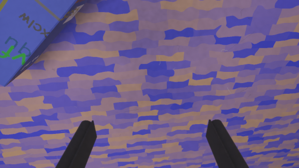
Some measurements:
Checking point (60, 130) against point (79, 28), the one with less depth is point (79, 28).
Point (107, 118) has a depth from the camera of 20.9 centimetres.
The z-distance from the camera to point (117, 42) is 15.8 centimetres.
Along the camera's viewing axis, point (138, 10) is 14.6 centimetres out.
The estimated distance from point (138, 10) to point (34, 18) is 8.1 centimetres.
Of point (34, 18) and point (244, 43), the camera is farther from point (244, 43).
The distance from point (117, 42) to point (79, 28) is 3.6 centimetres.
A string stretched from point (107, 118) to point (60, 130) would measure 6.5 centimetres.
